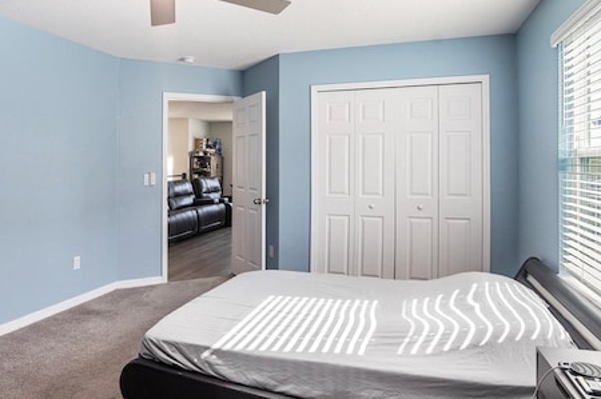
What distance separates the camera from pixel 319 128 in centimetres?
412

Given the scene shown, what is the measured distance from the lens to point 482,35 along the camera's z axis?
12.0 ft

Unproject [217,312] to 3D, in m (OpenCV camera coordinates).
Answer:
(-0.48, 0.63, 2.38)

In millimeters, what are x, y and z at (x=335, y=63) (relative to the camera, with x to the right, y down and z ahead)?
(341, -1338, 4032)

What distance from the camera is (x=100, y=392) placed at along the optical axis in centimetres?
238

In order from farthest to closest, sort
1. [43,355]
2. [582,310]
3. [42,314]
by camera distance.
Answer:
[42,314]
[43,355]
[582,310]

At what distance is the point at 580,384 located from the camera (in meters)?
1.22

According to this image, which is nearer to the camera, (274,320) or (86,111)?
(274,320)

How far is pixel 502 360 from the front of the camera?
1799 millimetres

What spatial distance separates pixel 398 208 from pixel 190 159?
6.85 m

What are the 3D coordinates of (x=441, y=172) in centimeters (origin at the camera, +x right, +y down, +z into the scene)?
(126, -25, 386)

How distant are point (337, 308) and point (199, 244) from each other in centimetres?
457

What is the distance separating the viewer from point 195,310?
2412 mm

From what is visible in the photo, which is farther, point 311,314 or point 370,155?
point 370,155

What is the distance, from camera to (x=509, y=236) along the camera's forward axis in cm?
374

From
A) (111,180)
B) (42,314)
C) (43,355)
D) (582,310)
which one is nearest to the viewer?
(582,310)

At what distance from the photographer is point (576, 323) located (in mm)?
2047

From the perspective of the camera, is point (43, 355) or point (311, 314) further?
point (43, 355)

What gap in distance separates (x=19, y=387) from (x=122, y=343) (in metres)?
0.72

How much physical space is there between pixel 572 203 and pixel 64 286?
13.0 feet

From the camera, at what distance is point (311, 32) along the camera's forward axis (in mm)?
3518

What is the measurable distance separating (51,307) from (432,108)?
12.5 feet

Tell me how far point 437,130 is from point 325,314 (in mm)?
2221
